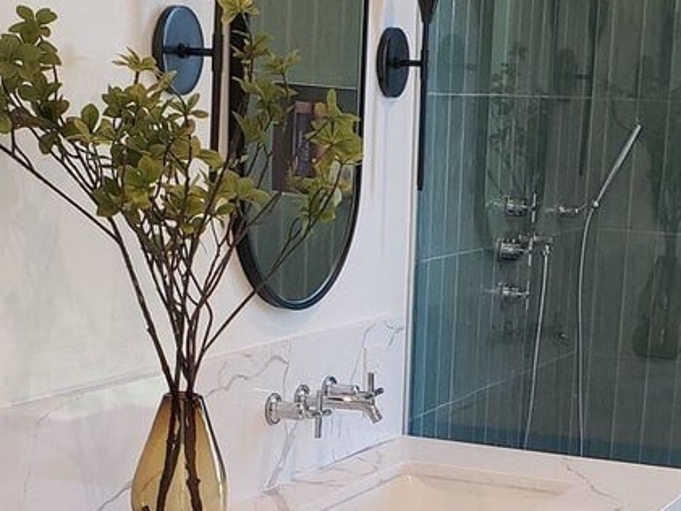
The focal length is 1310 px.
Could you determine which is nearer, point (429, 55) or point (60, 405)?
point (60, 405)

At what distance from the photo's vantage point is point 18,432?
1496 mm

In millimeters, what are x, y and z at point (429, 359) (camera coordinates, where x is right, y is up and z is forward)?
(168, -195, 2458)

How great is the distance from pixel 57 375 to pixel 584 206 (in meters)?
1.41

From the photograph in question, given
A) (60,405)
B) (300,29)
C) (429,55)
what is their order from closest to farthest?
(60,405), (300,29), (429,55)

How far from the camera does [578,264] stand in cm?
268

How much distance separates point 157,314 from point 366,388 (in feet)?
1.67

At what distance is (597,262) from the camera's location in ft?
8.83

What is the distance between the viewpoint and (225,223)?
1737mm

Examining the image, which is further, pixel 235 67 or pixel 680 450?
pixel 680 450

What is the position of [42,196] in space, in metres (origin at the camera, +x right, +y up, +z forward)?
(-0.34, 0.07, 1.51)

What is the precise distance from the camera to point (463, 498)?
6.80ft

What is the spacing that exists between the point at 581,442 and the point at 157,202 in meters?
1.53

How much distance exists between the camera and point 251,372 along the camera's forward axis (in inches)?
75.8

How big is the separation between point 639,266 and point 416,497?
86cm

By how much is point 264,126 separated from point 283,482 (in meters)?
0.69

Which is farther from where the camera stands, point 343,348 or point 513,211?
point 513,211

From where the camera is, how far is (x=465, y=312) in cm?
253

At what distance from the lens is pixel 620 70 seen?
8.78ft

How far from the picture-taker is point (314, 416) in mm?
2015

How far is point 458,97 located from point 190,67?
858mm

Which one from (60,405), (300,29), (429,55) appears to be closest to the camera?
(60,405)

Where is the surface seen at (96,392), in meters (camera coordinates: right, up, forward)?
(-0.29, -0.16, 1.61)
